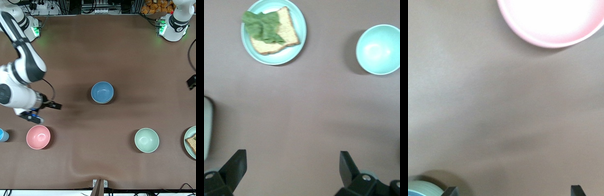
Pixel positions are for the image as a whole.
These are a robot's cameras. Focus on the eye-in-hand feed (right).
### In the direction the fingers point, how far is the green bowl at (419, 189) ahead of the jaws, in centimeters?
Something like 14.3 cm.

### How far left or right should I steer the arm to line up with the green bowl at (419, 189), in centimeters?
Should be 16.8 cm left.

